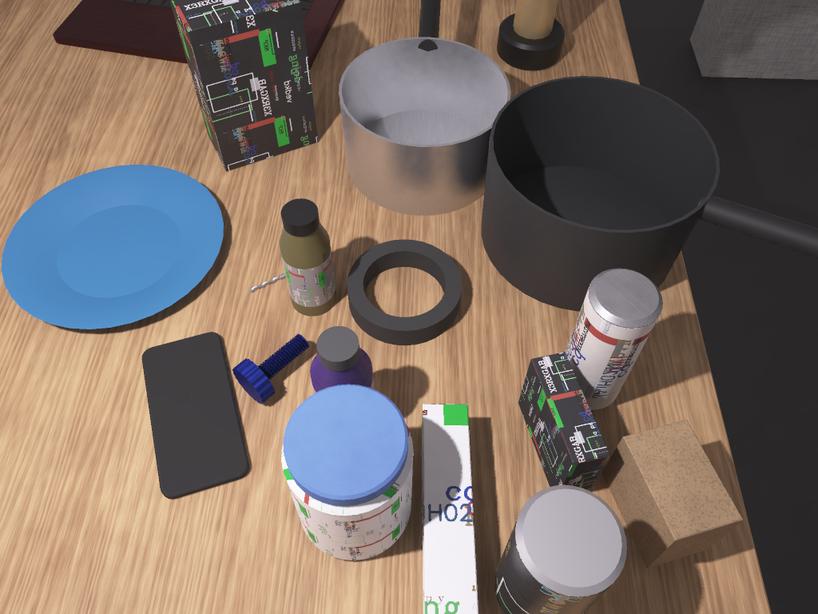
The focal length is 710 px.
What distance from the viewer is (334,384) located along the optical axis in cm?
51.0

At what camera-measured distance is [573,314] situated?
0.659m

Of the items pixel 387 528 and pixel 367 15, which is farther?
pixel 367 15

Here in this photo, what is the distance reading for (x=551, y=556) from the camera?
41.0 cm

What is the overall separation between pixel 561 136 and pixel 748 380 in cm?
109.1

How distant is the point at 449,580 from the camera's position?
47.6cm

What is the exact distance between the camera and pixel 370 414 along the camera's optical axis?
1.509ft

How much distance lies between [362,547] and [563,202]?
1.358 ft

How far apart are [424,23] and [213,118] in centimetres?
24.7

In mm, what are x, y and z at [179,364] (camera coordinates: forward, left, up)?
(614, 200, -50)

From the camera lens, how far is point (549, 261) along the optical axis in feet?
2.025

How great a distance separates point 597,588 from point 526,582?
4.2 centimetres

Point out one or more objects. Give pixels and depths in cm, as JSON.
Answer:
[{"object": "phone", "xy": [193, 416], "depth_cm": 58.5}, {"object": "box", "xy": [249, 75], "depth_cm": 68.6}]

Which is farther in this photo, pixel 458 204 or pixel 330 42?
pixel 330 42

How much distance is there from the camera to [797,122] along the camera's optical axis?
208.6 centimetres

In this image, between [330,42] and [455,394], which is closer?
[455,394]

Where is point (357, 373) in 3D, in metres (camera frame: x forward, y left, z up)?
(0.511, 0.037, -0.048)

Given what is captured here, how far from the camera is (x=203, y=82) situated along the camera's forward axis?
0.669m
